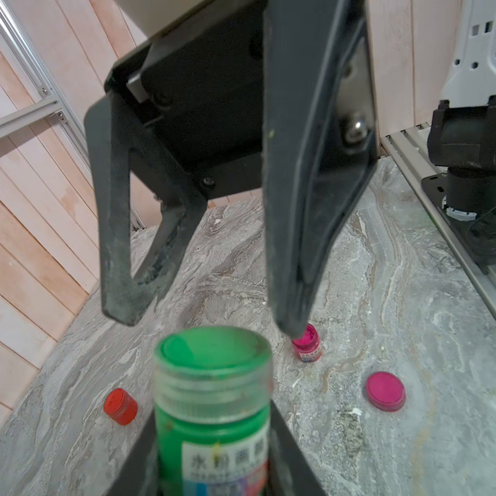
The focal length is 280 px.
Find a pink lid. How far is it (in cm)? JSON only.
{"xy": [384, 386], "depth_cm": 27.2}
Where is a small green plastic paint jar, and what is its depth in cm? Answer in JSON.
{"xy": [224, 450], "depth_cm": 6.1}
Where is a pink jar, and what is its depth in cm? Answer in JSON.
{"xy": [307, 346], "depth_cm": 31.9}
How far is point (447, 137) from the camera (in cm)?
32.3
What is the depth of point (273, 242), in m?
0.070
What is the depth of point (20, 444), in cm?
42.9
